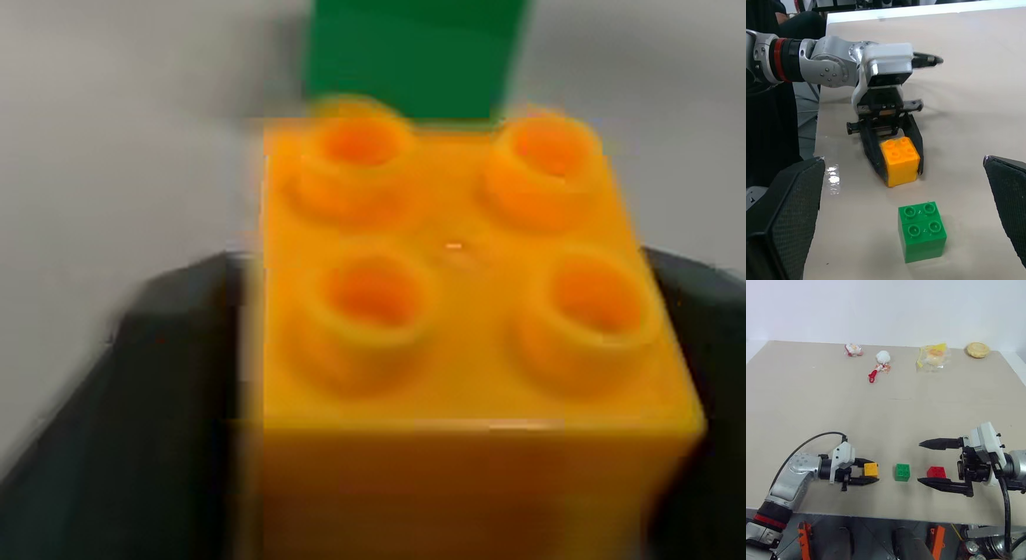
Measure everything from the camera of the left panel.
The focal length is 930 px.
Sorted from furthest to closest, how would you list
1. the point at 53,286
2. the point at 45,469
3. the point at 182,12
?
the point at 182,12, the point at 53,286, the point at 45,469

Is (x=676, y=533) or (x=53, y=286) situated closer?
(x=676, y=533)

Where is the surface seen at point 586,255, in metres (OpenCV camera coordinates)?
(0.017, -0.002, 0.074)

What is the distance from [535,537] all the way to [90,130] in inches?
3.35

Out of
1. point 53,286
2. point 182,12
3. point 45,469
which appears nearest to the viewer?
point 45,469

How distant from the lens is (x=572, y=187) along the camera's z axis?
8.0cm

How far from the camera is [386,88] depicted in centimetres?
14.0

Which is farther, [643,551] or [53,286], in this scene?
[53,286]

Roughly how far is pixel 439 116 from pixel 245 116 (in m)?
0.030

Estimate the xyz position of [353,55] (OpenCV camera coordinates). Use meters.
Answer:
(-0.003, -0.033, 0.137)

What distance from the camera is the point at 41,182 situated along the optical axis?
4.76 inches

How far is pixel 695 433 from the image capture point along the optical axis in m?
0.070

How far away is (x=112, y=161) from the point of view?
125 millimetres

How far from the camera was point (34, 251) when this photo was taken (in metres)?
0.112

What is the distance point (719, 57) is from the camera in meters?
0.160

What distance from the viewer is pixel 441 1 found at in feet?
0.424

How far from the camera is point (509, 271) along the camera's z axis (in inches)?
3.05

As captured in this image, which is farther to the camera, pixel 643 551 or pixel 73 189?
pixel 73 189

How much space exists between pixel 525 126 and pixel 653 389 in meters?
0.027

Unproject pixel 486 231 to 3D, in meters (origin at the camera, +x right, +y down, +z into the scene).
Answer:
(0.010, -0.004, 0.080)

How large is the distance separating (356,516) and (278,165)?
1.22 inches
